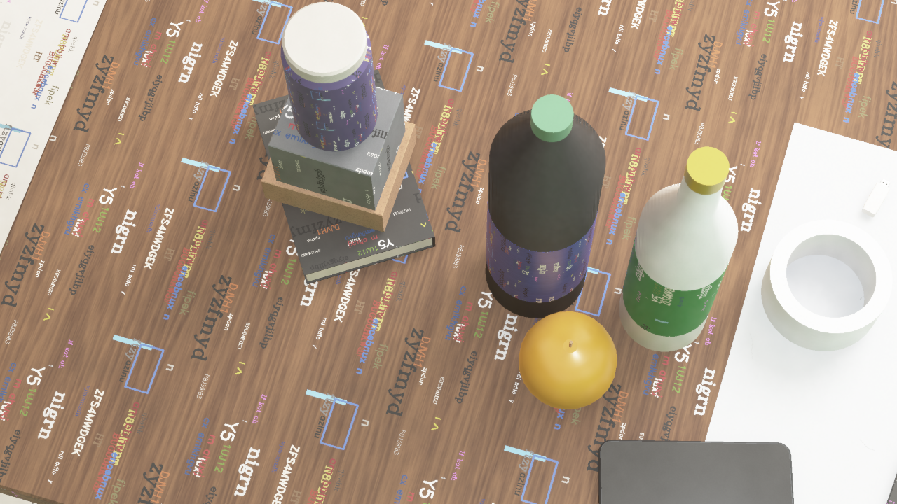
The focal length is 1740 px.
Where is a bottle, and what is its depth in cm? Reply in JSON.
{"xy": [542, 208], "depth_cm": 128.8}
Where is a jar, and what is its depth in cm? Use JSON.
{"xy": [329, 76], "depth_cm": 130.0}
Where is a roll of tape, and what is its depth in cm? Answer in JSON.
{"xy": [841, 248], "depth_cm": 150.3}
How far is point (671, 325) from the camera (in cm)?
143.2
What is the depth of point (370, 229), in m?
1.51
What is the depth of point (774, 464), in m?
1.45
